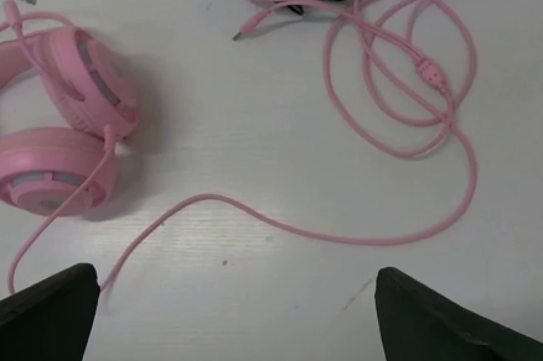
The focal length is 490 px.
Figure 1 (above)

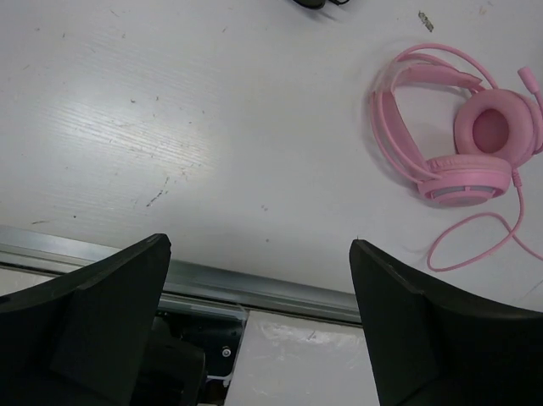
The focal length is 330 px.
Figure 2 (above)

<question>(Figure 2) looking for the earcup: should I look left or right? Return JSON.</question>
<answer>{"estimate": "right"}</answer>
